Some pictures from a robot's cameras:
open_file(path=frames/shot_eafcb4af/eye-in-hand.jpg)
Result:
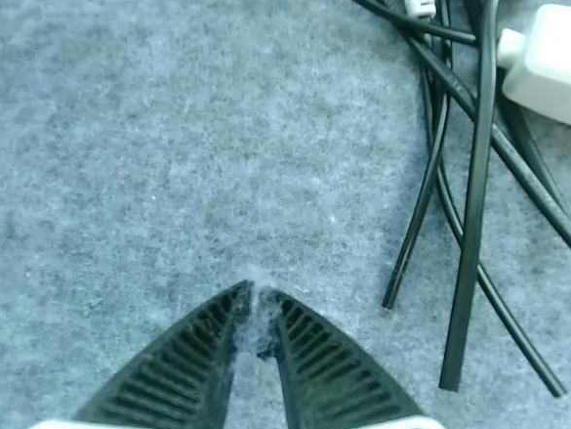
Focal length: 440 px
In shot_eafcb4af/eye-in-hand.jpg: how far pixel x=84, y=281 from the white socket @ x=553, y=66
0.164 meters.
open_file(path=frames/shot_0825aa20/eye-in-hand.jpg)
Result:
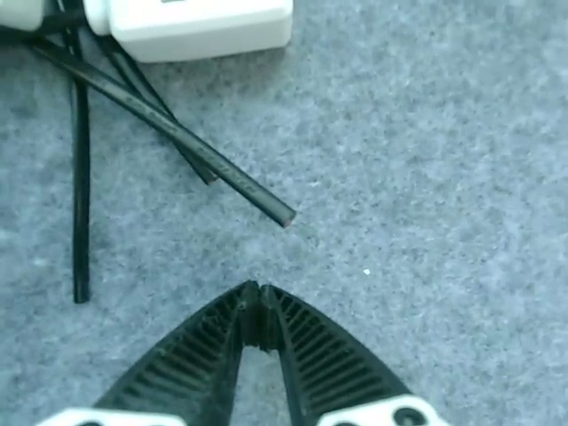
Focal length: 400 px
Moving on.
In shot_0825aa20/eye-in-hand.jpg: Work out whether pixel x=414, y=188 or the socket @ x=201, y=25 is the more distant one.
Pixel x=414, y=188.
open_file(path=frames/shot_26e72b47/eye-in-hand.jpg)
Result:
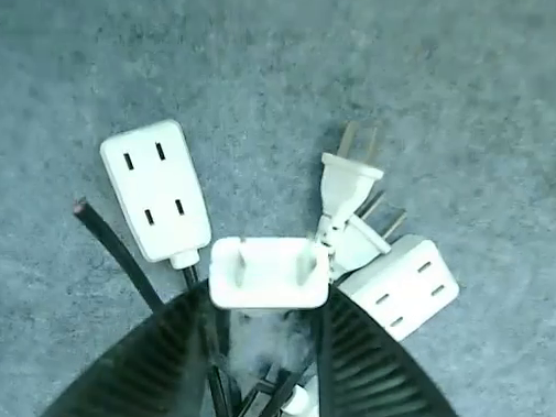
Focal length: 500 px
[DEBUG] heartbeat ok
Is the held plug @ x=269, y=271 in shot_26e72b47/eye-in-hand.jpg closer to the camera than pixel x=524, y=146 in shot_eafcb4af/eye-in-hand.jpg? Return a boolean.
True
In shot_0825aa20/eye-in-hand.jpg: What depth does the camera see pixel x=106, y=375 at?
0.129 meters.
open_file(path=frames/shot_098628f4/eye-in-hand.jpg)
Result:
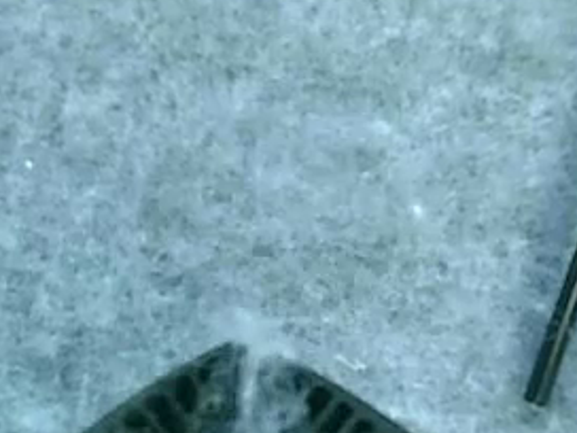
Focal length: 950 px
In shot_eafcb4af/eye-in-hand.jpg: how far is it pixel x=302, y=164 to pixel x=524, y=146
0.075 meters.
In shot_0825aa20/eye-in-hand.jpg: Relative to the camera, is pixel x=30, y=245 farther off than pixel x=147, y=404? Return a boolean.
True
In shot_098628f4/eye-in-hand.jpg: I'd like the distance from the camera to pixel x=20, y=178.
0.152 meters.
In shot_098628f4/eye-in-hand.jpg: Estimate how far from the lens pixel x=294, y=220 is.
0.149 meters.
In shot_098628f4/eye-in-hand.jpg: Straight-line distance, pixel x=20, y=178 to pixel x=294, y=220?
0.043 meters.
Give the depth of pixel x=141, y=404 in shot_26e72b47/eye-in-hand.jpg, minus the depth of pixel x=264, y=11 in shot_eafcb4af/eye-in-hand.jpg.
-0.076 meters.
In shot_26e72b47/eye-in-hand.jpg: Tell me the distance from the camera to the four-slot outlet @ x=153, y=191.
0.181 meters.
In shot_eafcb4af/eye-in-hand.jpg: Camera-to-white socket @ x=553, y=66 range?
0.134 meters.
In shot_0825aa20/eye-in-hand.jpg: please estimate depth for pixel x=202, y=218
0.129 meters.
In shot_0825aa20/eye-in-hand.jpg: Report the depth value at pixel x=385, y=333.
0.133 meters.
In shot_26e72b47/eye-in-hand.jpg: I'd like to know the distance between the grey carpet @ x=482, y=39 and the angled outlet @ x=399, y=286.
0.106 meters.
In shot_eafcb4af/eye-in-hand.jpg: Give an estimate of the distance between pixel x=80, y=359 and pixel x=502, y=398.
0.135 meters.
